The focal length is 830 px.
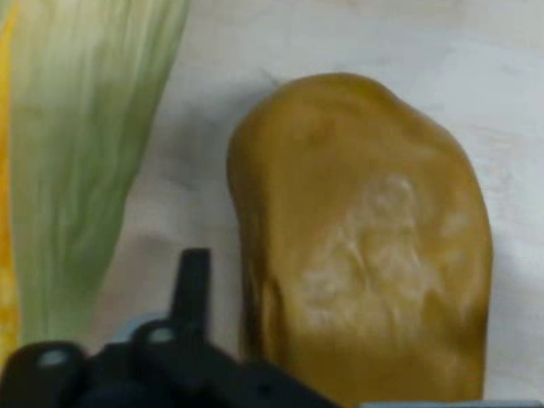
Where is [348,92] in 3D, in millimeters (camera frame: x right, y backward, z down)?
(18, -195, -26)

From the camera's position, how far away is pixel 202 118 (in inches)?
8.97

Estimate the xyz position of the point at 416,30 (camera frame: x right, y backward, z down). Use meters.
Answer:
(0.041, -0.237, -0.049)

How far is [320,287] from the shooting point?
180mm

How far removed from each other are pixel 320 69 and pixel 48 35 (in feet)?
0.284

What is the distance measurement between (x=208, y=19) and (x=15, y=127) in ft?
0.266

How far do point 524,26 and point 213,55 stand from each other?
0.292 feet

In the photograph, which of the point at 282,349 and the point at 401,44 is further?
the point at 401,44

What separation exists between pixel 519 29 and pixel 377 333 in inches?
4.24

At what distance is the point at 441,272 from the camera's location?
182 millimetres

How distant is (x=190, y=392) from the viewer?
4.81 inches

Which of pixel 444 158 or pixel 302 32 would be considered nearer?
pixel 444 158

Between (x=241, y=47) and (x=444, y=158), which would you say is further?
(x=241, y=47)

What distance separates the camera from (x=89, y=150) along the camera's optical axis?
17.5cm

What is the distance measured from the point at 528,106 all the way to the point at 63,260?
137mm

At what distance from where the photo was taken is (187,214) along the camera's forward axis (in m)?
0.224

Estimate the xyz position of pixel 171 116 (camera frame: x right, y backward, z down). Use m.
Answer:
(-0.028, -0.227, -0.024)

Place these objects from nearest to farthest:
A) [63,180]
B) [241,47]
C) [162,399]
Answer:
[162,399] < [63,180] < [241,47]

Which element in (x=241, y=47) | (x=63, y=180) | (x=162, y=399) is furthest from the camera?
(x=241, y=47)

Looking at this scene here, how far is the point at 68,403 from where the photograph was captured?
0.126 m

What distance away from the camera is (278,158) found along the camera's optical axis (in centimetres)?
18.8

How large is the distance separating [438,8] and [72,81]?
115 mm

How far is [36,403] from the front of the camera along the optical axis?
0.119m
